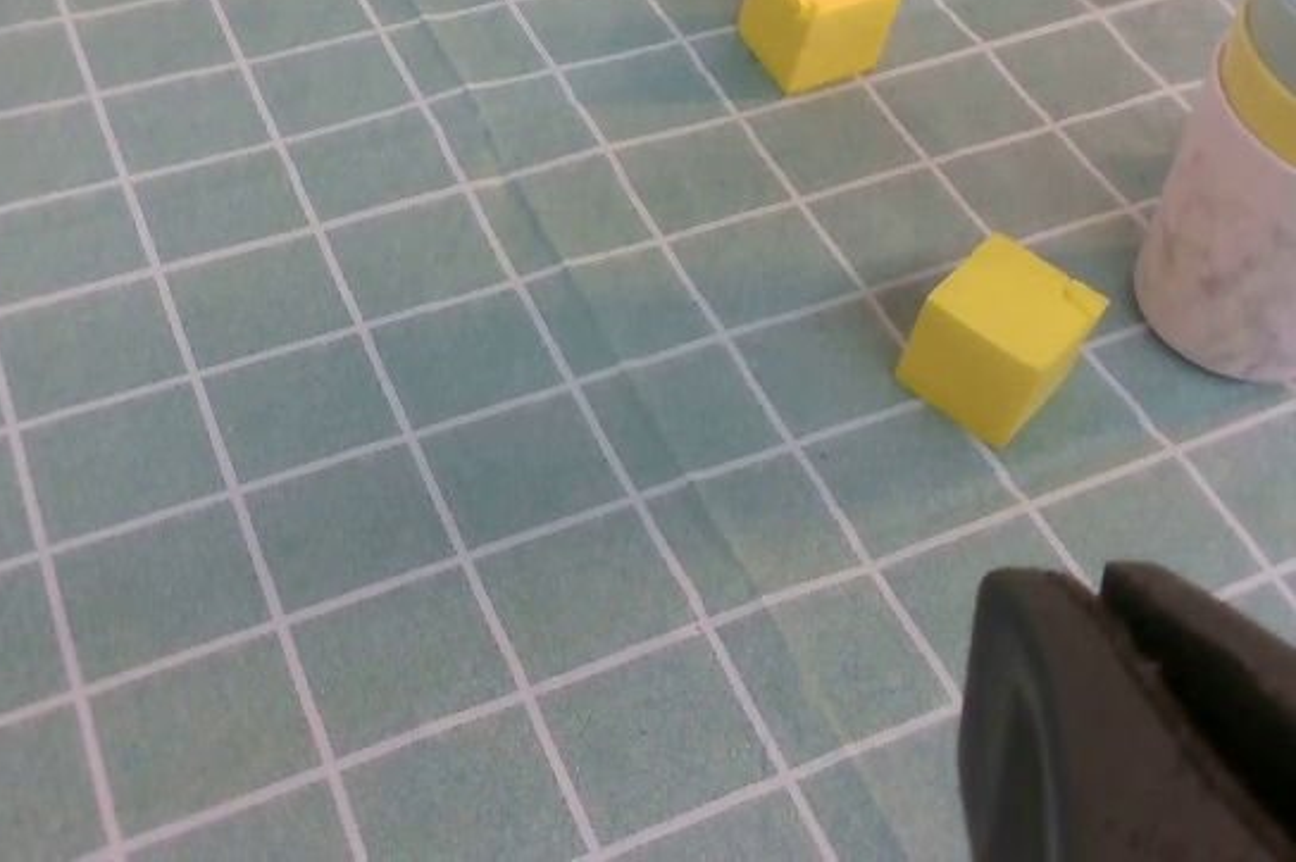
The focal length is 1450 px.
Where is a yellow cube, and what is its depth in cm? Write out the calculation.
Pixel: (997, 339)
Edges: (946, 413), (1047, 262)
Size in the image = sqrt((1047 - 946)^2 + (413 - 262)^2) = 182 px
Real size ≈ 4.8 cm
Distance = focal length * real size / size in the image = 1450 * 4.8 / 182 = 38.2 cm
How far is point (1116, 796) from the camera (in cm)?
8.2
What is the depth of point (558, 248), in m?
0.431
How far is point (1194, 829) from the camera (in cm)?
7.9
